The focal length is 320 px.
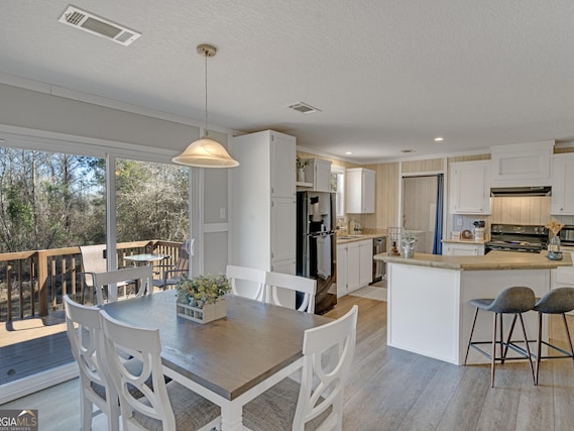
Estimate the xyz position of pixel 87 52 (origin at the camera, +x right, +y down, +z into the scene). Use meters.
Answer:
(-1.29, -1.05, 2.11)

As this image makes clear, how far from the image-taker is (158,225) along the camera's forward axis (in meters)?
3.52

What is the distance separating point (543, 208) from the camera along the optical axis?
4811 mm

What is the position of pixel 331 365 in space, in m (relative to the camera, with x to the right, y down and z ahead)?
(0.26, 0.88, 1.86)

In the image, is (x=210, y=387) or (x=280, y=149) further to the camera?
(x=280, y=149)

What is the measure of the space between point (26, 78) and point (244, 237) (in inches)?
97.3

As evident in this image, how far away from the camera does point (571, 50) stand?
1934mm

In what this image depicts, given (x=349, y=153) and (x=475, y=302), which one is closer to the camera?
(x=475, y=302)

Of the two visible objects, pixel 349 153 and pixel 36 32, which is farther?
pixel 349 153

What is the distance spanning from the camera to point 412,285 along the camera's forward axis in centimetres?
321

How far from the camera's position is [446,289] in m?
2.99

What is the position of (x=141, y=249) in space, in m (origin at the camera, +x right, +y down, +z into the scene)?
(-1.50, 0.36, 3.36)

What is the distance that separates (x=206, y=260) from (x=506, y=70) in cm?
340

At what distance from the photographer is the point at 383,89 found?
104 inches

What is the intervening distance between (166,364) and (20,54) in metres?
2.17

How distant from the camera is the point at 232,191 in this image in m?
4.10

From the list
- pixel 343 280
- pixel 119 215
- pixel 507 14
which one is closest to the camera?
pixel 507 14

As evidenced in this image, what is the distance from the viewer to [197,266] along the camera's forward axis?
148 inches

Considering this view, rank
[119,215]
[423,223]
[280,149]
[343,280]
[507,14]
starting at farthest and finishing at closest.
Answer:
[423,223] > [343,280] > [280,149] > [119,215] > [507,14]

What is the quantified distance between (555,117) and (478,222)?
222cm

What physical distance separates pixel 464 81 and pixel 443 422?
8.16 ft

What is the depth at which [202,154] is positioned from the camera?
2.05 meters

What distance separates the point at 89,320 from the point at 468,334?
3.06 meters
